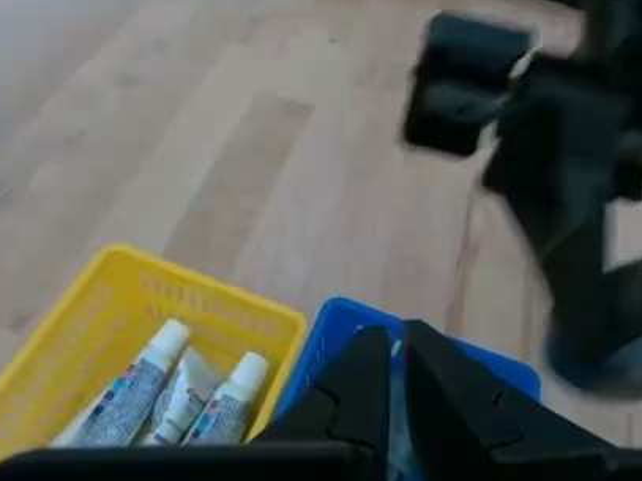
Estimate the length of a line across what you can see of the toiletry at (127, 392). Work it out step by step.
True size ~ 2.3 cm
Edges: (115, 381), (147, 411)
Size in pixels = sqrt((147 - 115)**2 + (411 - 381)**2) = 44 px
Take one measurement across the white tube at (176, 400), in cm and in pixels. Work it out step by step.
True size ~ 2.1 cm
Edges: (163, 393), (200, 414)
Size in pixels = sqrt((200 - 163)**2 + (414 - 393)**2) = 43 px
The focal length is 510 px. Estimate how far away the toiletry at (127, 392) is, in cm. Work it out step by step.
Depth = focal length * true size / size in pixels = 510 * 2.3 / 44 = 26.7 cm
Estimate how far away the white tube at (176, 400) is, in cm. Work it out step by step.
Depth = focal length * true size / size in pixels = 510 * 2.1 / 43 = 24.9 cm
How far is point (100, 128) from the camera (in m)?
0.382
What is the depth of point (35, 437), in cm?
24.5
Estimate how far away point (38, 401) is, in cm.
24.2
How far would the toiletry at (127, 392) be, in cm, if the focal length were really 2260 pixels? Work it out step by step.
Depth = focal length * true size / size in pixels = 2260 * 2.3 / 44 = 118.1 cm
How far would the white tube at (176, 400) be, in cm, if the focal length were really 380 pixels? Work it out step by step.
Depth = focal length * true size / size in pixels = 380 * 2.1 / 43 = 18.6 cm
